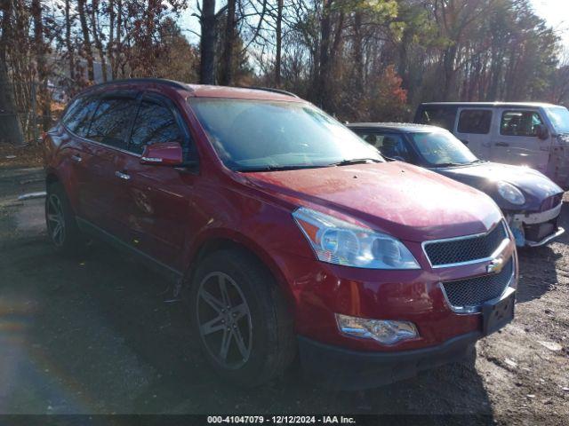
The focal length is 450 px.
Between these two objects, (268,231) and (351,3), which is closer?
(268,231)

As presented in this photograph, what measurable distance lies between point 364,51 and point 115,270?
2381 centimetres

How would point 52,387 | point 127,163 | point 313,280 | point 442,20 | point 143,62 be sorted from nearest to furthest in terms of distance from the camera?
point 313,280 < point 52,387 < point 127,163 < point 143,62 < point 442,20

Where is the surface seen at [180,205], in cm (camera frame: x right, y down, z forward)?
(-73, -5, 318)

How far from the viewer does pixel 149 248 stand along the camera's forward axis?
359 centimetres

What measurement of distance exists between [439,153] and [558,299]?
2594 millimetres

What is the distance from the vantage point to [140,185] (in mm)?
3586

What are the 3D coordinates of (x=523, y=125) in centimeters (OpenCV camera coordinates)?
(469, -172, 892)

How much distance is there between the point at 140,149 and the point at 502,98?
42.3 meters

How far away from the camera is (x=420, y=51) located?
29.5 m

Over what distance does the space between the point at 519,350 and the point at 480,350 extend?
31 cm

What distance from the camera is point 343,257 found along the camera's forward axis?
2354 millimetres

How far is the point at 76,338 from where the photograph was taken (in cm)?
335

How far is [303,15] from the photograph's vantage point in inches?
562

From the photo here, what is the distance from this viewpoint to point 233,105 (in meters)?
3.63

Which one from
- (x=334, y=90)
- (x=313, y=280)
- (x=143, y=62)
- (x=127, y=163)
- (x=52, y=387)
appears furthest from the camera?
(x=334, y=90)

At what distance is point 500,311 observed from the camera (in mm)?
2631

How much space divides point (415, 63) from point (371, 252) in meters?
30.4

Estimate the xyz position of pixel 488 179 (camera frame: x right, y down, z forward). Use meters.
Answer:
(2.50, -0.41, 5.57)

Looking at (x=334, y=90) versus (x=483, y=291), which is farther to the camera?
(x=334, y=90)

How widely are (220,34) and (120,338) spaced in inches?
552

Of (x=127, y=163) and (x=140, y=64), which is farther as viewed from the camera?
(x=140, y=64)

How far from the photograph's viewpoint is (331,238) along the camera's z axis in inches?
94.7
